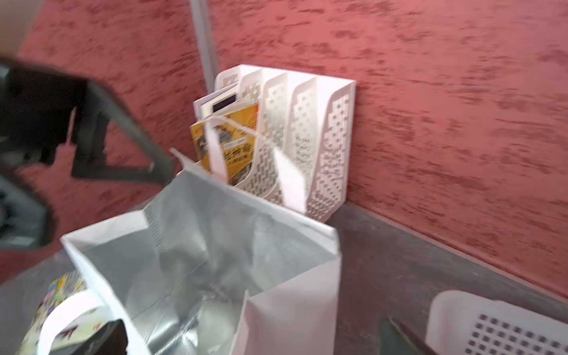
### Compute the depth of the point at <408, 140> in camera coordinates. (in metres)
0.543 metres, roughly.

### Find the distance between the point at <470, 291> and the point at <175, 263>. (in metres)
It's about 0.478 metres.

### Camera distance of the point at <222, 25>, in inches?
Close to 28.5 inches.

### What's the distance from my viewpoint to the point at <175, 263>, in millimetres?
368 millimetres, roughly.

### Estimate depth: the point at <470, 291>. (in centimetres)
Approximately 48.6 centimetres.

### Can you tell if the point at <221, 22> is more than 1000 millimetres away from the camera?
no

